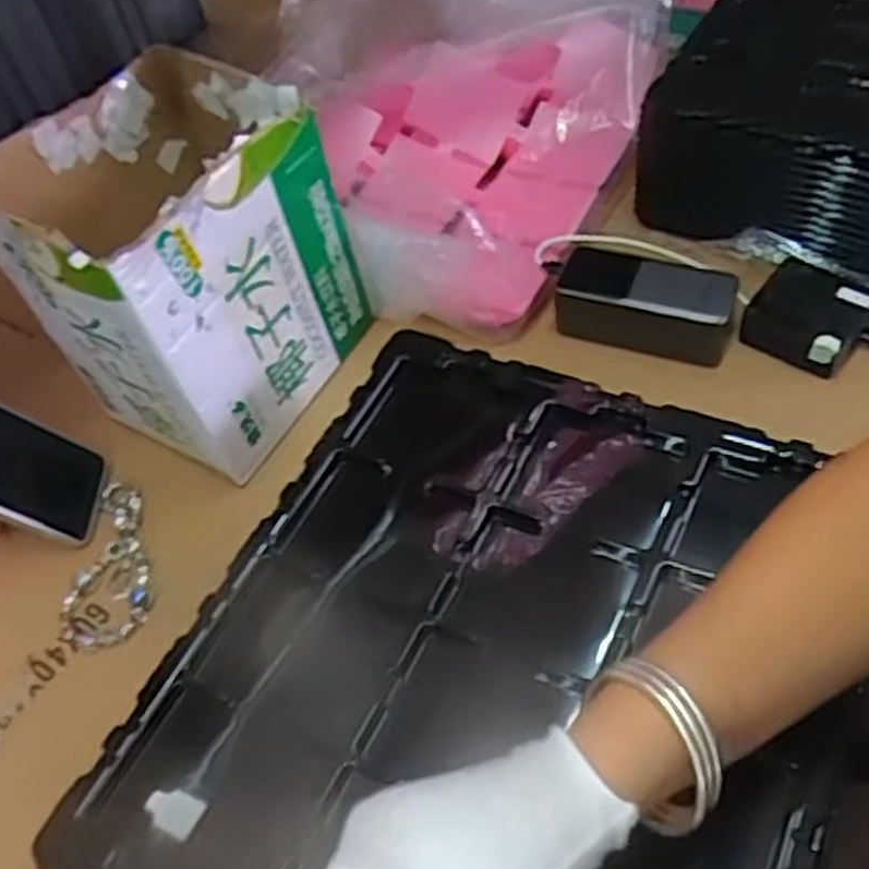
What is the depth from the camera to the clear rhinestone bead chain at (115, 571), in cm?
60.2
